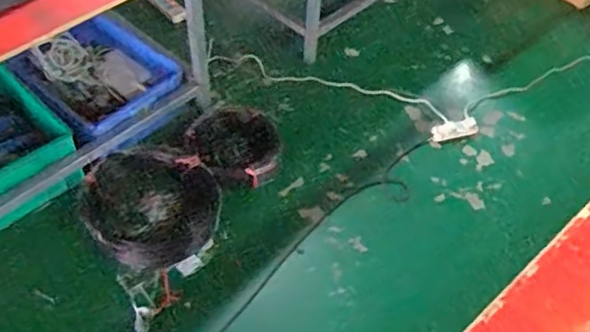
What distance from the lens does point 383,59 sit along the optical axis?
241.4 centimetres

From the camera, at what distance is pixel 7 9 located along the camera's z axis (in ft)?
4.492

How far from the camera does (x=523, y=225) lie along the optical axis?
75.47 inches

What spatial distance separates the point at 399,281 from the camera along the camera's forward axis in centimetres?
178.4

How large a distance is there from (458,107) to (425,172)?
38.8 centimetres

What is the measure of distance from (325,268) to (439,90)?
3.135 feet

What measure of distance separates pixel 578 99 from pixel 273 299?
4.905 feet

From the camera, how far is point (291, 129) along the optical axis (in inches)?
85.08

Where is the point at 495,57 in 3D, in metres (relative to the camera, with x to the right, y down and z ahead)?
(0.849, -0.459, 2.503)

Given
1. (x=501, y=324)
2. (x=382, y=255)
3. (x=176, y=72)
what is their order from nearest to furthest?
1. (x=501, y=324)
2. (x=382, y=255)
3. (x=176, y=72)

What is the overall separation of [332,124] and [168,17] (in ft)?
2.952

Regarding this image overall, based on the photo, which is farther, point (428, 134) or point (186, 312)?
point (428, 134)

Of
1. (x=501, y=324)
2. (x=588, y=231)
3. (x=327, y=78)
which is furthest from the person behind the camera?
(x=327, y=78)

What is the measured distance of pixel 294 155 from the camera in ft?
6.724

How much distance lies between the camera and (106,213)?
1.837 metres

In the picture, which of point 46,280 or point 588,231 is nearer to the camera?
point 588,231

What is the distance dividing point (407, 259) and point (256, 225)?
18.97 inches

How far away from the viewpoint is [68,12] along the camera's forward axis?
1.372m

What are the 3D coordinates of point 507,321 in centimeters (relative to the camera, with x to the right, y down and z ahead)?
(32.9, 24.1, 91.5)

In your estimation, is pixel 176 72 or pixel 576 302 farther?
pixel 176 72

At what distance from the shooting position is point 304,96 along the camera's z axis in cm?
230.0

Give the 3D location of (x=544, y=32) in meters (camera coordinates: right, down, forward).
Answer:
(1.107, -0.591, 2.622)

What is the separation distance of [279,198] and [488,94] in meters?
0.997
